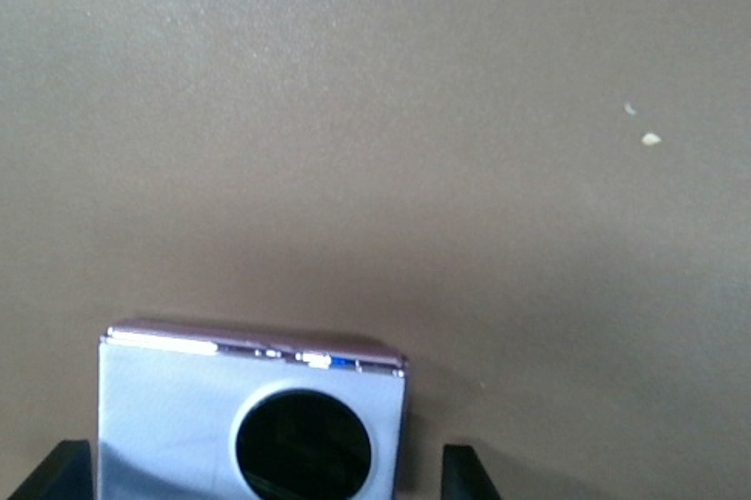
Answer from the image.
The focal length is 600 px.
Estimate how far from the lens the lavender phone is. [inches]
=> 5.6in
